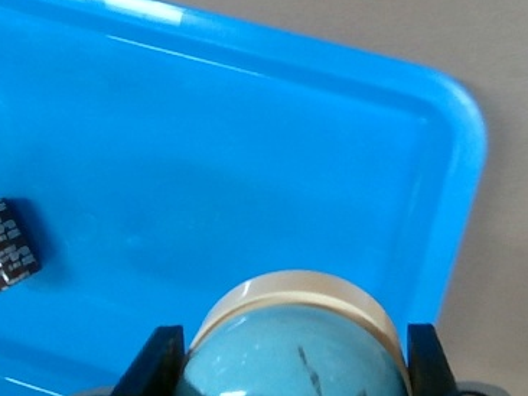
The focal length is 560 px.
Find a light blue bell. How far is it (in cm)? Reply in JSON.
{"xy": [290, 395], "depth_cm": 11.6}
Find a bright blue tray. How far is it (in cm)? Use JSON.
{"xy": [225, 155], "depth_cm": 29.8}
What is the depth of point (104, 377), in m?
0.33
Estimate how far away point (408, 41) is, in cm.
28.0
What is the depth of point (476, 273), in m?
0.29
